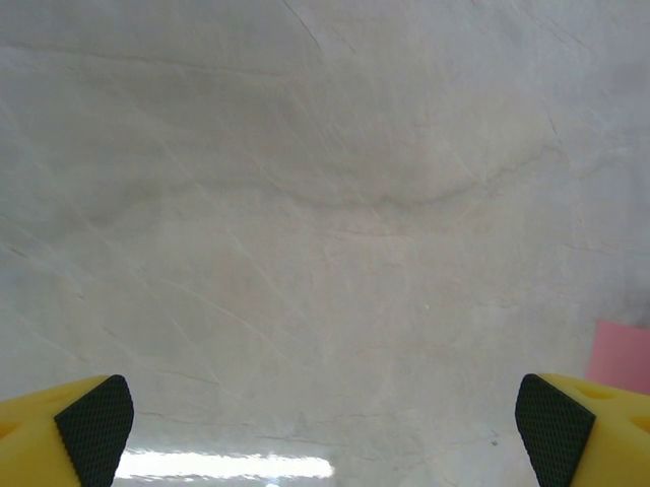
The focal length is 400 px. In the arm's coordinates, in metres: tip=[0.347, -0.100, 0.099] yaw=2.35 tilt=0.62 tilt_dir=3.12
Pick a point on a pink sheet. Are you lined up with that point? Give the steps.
Pink sheet: at (620, 364)
Going straight down, the gripper lands at: (232, 324)
Gap right in the image: about 0.288 m
Gap up in the image: about -0.063 m
Image right, in the arm's axes = (cos(yaw), sin(yaw)) = (cos(2.35), sin(2.35)) = (-0.703, 0.711)
Image up, in the arm's axes = (-sin(yaw), cos(yaw)) = (-0.711, -0.703)
Move = gap right * image right + gap up * image up = 0.288 * (-0.703, 0.711) + (-0.063) * (-0.711, -0.703) = (-0.158, 0.249) m
Target = tip + move = (0.347, -0.100) + (-0.158, 0.249) = (0.189, 0.149) m
Length of the move = sqrt((-0.158)^2 + 0.249^2) = 0.295 m
Lined up (within 0.02 m)? 0.295 >= 0.02, so no
